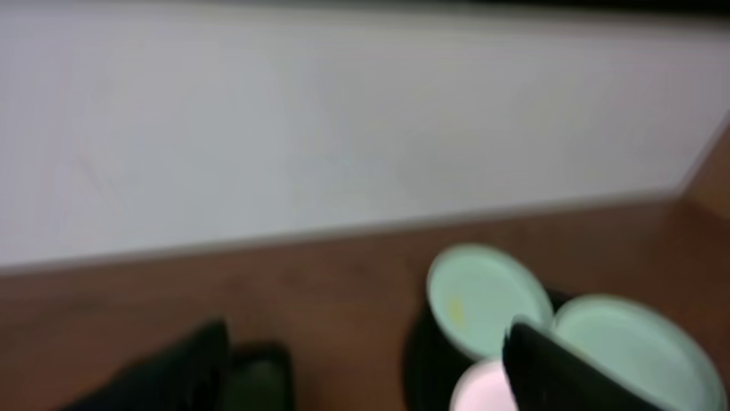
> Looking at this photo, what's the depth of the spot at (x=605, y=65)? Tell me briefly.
62.7cm.
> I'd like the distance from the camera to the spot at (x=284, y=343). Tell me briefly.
48.5cm.
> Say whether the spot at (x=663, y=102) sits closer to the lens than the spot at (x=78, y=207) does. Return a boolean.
False
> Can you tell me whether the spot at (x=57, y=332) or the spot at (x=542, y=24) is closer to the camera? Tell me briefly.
The spot at (x=57, y=332).
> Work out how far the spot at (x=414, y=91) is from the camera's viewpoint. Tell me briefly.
Roughly 55.3cm from the viewpoint.
